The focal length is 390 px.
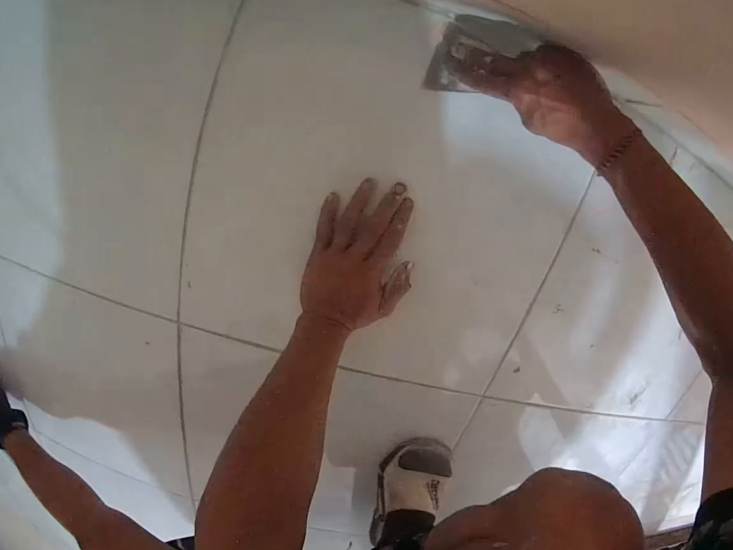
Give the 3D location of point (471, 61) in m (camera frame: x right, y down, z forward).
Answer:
(0.084, -0.189, 0.299)

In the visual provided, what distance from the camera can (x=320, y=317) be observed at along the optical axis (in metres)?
0.39

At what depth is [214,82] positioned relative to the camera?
33.4 centimetres

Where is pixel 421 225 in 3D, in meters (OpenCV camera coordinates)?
(0.056, -0.050, 0.398)

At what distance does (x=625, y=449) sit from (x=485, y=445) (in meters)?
0.32

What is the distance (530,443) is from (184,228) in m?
0.57

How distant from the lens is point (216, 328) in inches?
17.57

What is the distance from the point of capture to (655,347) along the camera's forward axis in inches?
18.14

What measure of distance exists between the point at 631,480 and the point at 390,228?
2.457 feet

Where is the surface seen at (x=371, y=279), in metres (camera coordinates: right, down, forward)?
(0.005, 0.004, 0.383)

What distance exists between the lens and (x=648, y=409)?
0.52 m

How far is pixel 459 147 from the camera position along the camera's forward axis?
1.197 feet

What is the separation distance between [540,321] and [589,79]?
0.965 ft

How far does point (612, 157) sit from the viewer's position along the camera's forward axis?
9.64 inches

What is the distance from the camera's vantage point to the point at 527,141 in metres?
0.36

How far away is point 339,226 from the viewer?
1.247ft

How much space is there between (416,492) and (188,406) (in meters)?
0.35
